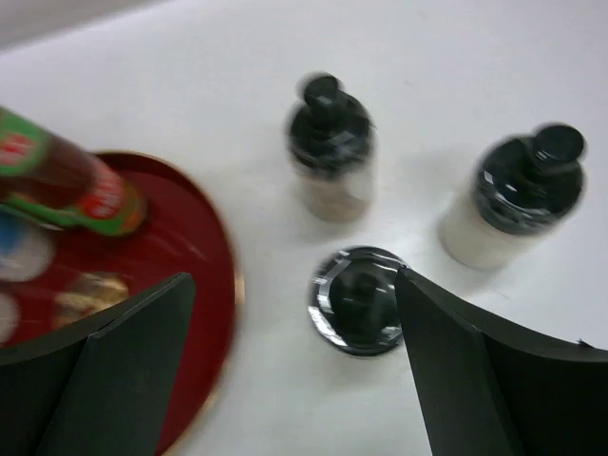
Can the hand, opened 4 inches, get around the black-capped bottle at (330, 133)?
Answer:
yes
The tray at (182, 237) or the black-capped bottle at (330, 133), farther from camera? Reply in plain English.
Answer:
Of the two, the tray at (182, 237) and the black-capped bottle at (330, 133), the farther is the tray.
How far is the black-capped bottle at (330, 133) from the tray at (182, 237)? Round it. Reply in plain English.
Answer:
The 3D distance between the black-capped bottle at (330, 133) and the tray at (182, 237) comes to 19 centimetres.
